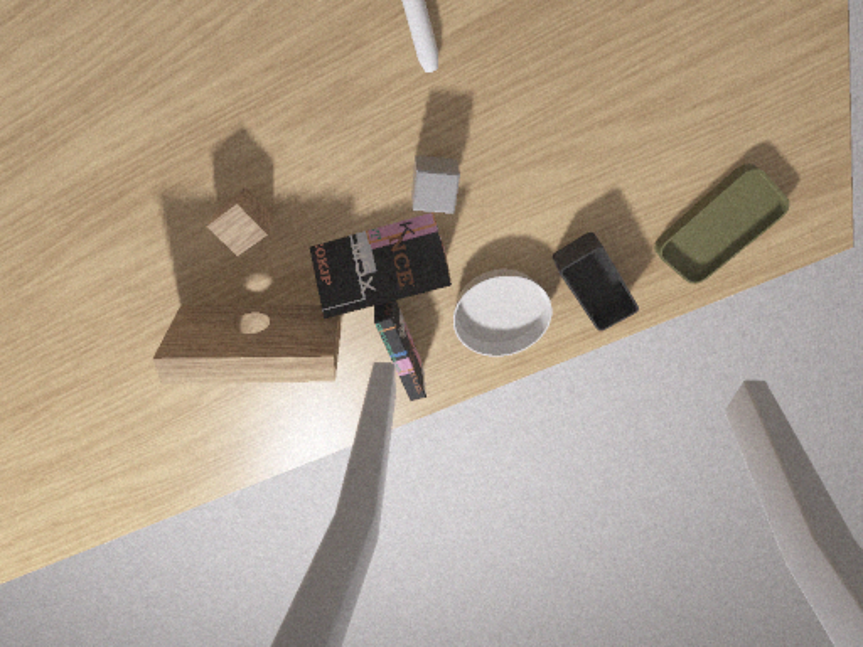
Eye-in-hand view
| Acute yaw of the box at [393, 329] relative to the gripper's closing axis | 72 deg |
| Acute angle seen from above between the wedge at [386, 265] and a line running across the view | 15 deg |
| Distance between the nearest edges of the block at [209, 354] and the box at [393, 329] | 29 mm |
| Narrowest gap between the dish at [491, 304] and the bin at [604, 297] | 16 mm |
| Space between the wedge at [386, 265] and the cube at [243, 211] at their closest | 31 mm |
